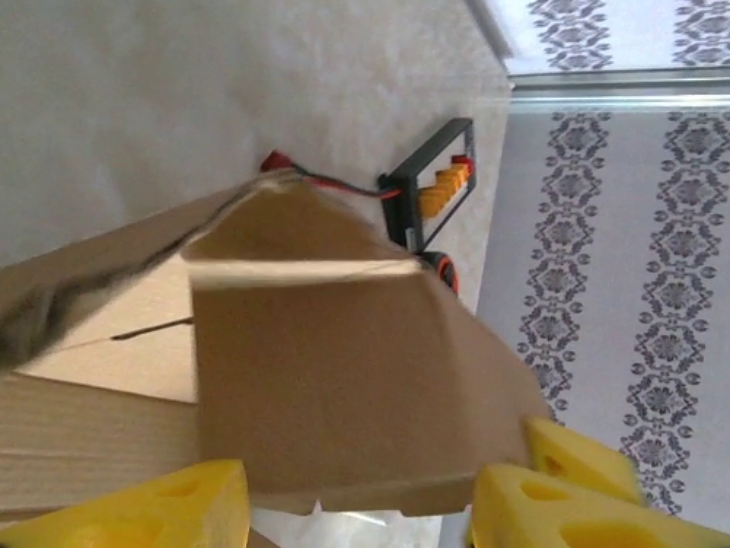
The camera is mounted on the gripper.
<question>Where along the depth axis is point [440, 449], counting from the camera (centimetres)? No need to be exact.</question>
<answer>around 11 centimetres</answer>
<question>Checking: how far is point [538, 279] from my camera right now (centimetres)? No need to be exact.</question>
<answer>around 72 centimetres</answer>
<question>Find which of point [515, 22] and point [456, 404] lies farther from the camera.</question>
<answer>point [515, 22]</answer>
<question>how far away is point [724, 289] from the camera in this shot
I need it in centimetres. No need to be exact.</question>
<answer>around 63 centimetres</answer>
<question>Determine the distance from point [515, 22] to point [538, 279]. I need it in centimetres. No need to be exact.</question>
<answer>around 30 centimetres</answer>
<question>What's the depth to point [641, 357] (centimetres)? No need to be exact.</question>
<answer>around 66 centimetres</answer>
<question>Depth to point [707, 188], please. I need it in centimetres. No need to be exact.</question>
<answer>around 65 centimetres</answer>
